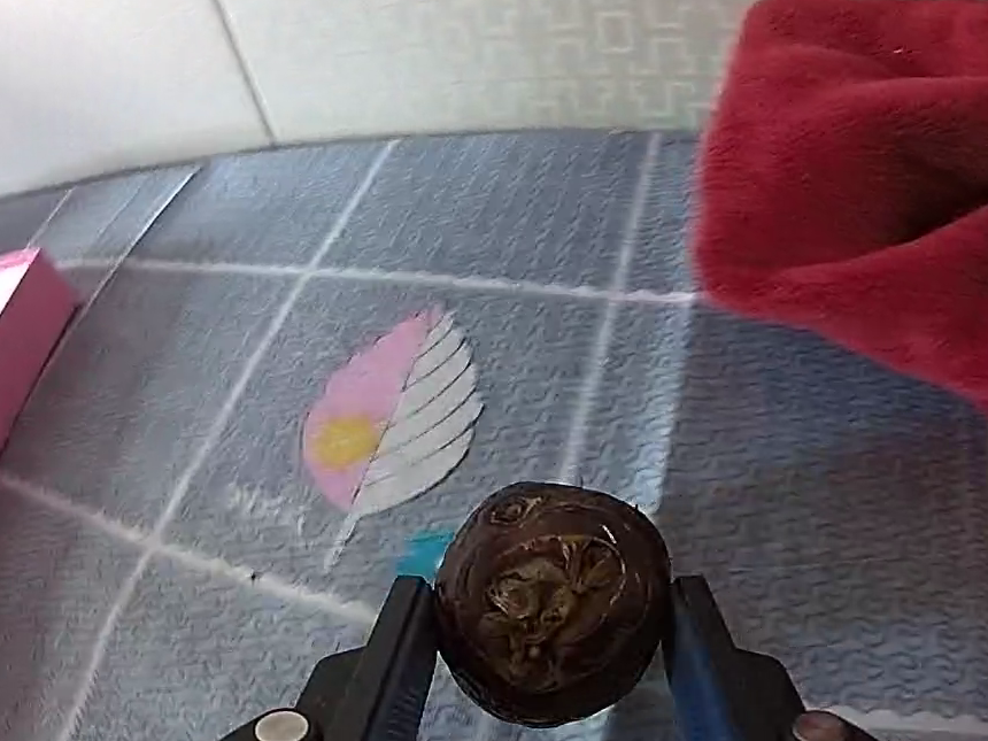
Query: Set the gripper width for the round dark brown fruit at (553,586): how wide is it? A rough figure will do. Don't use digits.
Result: four centimetres
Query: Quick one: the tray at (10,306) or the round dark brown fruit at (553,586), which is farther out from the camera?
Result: the tray
